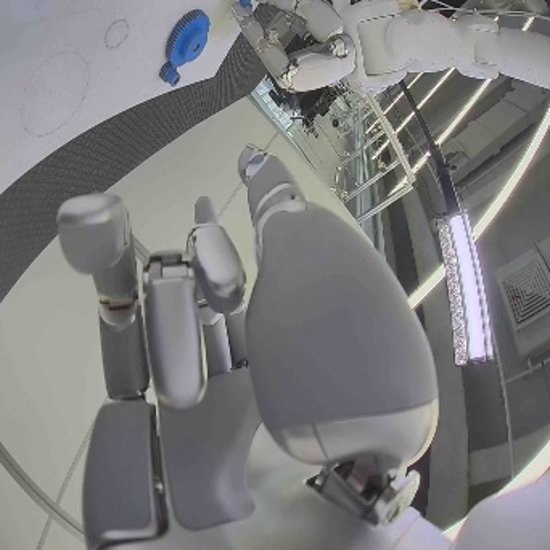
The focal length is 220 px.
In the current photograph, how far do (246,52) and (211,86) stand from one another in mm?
106

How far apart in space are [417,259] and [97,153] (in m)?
2.499

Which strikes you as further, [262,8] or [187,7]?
[262,8]

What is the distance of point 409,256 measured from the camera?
208.8 cm

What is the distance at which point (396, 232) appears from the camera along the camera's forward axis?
2.310m

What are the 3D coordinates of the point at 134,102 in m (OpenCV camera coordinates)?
(-0.169, -0.159, 0.188)

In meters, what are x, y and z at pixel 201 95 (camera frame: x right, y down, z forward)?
(-0.149, -0.287, 0.358)

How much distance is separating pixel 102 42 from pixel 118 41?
18 millimetres

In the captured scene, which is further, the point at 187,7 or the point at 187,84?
the point at 187,84

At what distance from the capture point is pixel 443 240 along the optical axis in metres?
0.542

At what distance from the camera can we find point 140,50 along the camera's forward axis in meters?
0.137

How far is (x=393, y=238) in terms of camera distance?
7.597 ft

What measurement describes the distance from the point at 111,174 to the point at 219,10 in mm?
246

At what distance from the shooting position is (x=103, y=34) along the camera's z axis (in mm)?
90

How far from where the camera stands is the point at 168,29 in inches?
5.67

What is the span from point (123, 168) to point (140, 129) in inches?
2.53

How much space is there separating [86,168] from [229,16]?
25.4cm

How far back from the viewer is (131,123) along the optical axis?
21.7 centimetres

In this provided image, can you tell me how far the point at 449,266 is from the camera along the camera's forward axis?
520 mm

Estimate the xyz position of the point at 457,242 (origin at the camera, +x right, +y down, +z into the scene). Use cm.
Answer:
(55.0, -6.0, 51.4)
